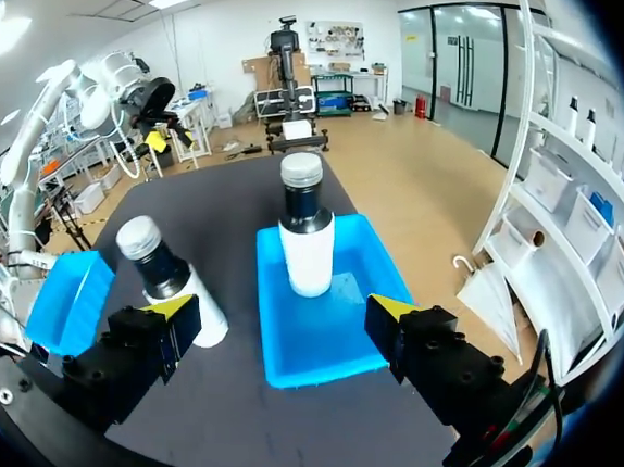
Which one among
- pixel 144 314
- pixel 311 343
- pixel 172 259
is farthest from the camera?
pixel 311 343

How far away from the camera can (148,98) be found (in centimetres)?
30.3

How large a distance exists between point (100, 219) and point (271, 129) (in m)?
2.358

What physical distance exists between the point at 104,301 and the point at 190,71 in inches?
166.13

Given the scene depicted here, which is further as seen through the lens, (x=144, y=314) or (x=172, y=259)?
(x=172, y=259)

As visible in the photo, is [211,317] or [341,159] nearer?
[211,317]

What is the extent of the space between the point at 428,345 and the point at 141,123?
1.612 feet

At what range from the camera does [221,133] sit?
3.239 metres

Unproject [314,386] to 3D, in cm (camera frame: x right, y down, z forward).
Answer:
(0.7, 18.8, 23.7)

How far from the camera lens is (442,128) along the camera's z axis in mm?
3108

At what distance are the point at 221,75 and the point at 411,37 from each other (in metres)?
3.647

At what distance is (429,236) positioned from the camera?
1.480m

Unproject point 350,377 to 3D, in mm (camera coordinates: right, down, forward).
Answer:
(51, 179, 243)

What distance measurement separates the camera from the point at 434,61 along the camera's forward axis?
268.6 centimetres

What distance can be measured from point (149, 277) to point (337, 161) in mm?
2306

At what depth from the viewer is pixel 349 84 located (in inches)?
136.86

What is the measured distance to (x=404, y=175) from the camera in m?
2.056

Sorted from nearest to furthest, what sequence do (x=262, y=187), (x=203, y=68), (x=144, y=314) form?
(x=144, y=314), (x=262, y=187), (x=203, y=68)

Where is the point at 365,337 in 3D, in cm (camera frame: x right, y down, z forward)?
(7.4, 14.1, 28.3)

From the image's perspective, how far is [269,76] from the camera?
3049 mm

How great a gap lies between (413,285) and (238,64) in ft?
13.343

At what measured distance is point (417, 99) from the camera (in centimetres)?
330.3

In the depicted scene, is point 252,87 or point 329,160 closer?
point 329,160
